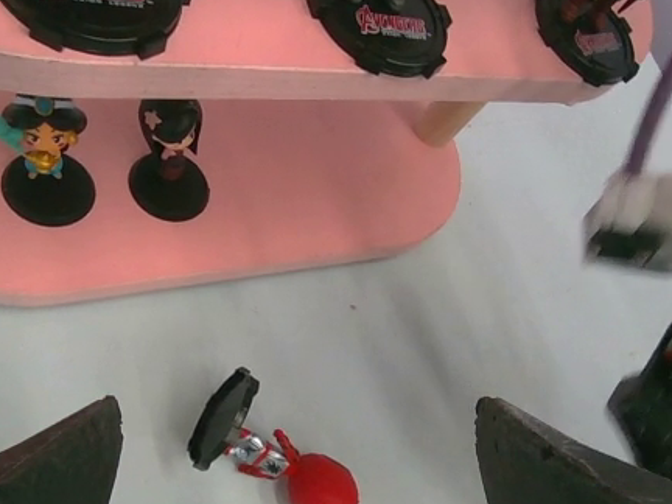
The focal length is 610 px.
The left/right gap between the gripper fingers and the bottom board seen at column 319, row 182 measures 1.4 centimeters to the right.
The dark-haired figurine seen at column 50, row 190 lies roughly 23.9 centimeters from the fingertips.
The along-axis distance from the fingertips to the bottom board works out to 25.6 centimeters.
